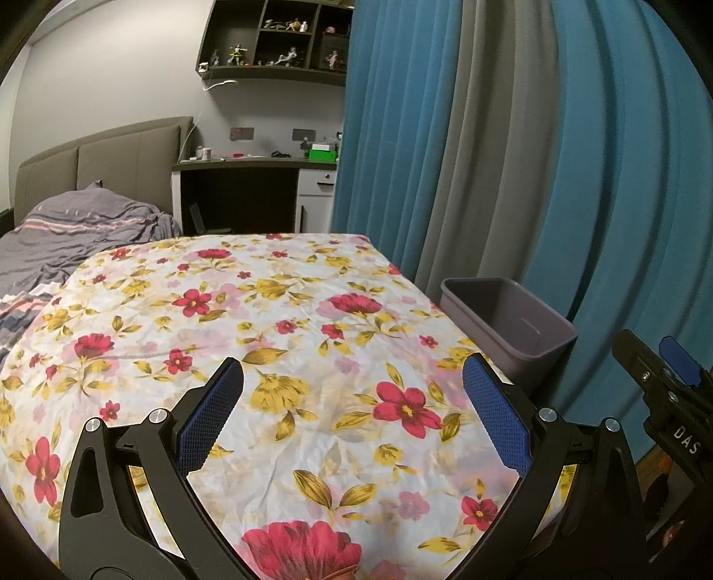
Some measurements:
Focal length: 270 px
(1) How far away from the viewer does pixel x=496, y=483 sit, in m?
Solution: 0.185 m
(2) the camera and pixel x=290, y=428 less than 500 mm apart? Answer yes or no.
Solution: yes
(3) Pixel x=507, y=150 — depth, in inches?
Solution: 18.4 in
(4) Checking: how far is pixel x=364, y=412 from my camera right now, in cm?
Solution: 26.3 cm
